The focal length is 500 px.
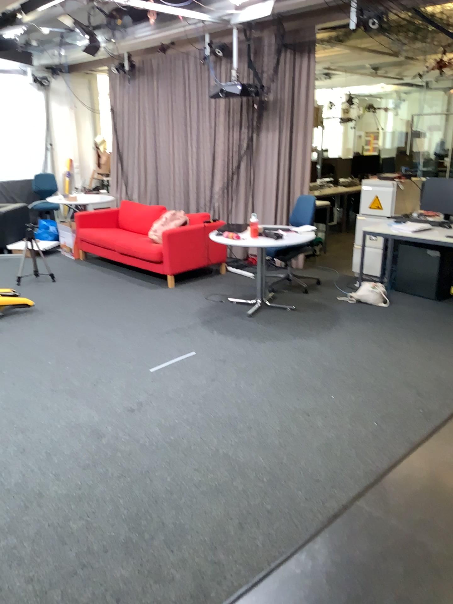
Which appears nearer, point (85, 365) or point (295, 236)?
point (85, 365)

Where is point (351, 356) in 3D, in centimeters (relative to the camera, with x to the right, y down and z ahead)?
(96, 47, 383)

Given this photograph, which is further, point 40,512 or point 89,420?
point 89,420

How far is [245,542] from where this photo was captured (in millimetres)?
2053

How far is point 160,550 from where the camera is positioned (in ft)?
6.63

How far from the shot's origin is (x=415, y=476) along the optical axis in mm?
2451

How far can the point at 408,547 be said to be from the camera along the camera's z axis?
6.65ft

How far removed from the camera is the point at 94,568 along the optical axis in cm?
193

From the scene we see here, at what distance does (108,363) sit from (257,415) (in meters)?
1.30

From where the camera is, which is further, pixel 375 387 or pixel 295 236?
pixel 295 236

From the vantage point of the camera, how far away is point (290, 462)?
2568 millimetres

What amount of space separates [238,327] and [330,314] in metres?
0.96

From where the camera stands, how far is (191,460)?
259 centimetres

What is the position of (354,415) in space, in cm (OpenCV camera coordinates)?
(77, 72, 300)

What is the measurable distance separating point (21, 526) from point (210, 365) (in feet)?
5.80

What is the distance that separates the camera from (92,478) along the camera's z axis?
2447 mm

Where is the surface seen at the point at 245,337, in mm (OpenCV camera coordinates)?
(166, 351, 4188)

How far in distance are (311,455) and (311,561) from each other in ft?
2.30

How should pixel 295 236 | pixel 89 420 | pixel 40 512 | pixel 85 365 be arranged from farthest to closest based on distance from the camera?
pixel 295 236
pixel 85 365
pixel 89 420
pixel 40 512

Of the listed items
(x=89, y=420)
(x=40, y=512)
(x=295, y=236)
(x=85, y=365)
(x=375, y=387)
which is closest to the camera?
(x=40, y=512)

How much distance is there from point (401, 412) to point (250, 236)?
7.19ft

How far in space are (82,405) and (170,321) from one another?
156 centimetres

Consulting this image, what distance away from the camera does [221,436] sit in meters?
2.79
